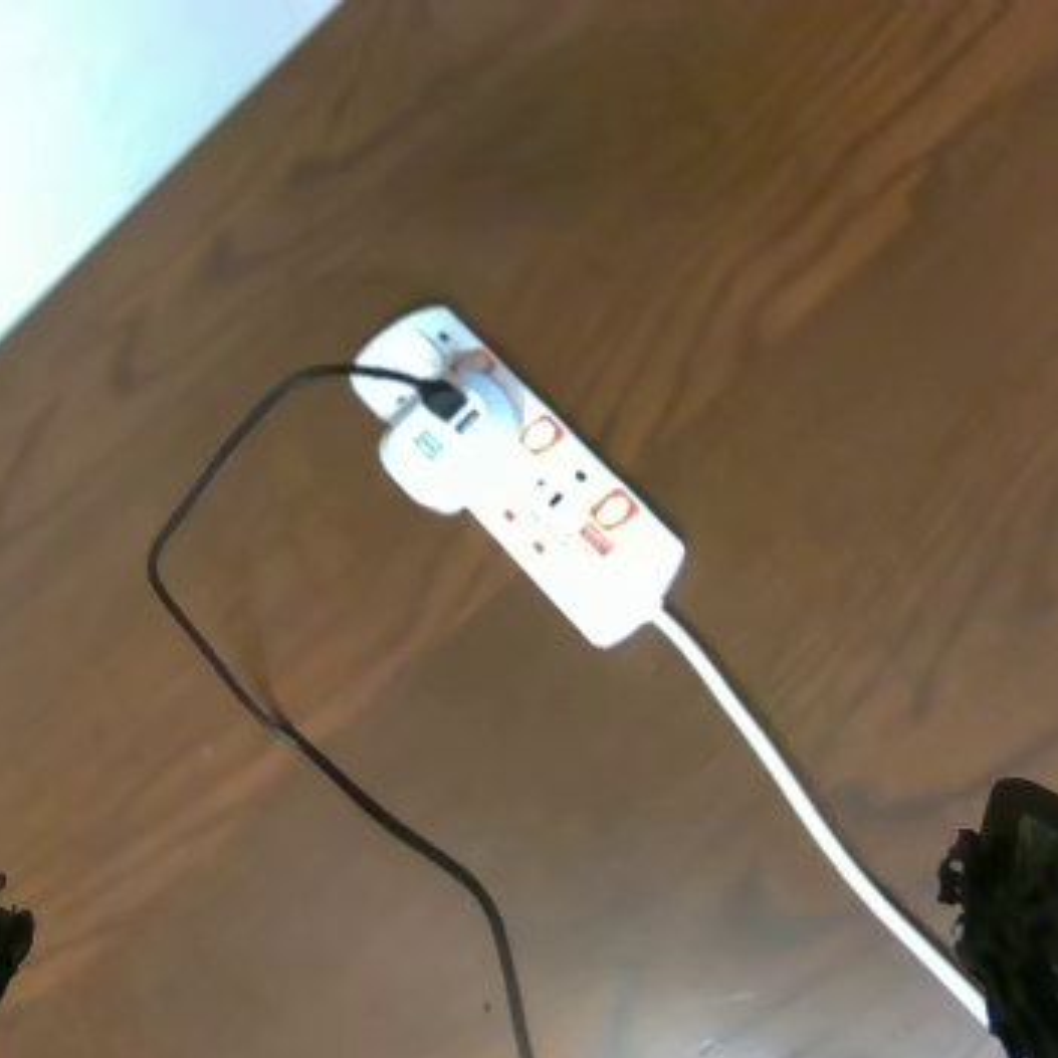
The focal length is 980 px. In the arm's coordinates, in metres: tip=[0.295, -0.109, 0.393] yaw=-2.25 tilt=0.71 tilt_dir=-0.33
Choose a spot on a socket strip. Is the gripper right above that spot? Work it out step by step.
Socket strip: pixel (595, 547)
Spot straight below the gripper: (690, 796)
Offset right in the image: about -0.038 m
Offset up in the image: about 0.119 m
Image right, in the arm's axes = (cos(yaw), sin(yaw)) = (cos(-2.25), sin(-2.25)) = (-0.628, -0.778)
Image up, in the arm's axes = (-sin(yaw), cos(yaw)) = (0.778, -0.628)
Move = offset right * image right + offset up * image up = -0.038 * (-0.628, -0.778) + 0.119 * (0.778, -0.628) = (0.116, -0.045) m
Target = tip + move = (0.295, -0.109) + (0.116, -0.045) = (0.411, -0.154) m
Distance to move = sqrt(0.116^2 + (-0.045)^2) = 0.124 m
Lined up (within 0.02 m)? 0.124 >= 0.02, so no
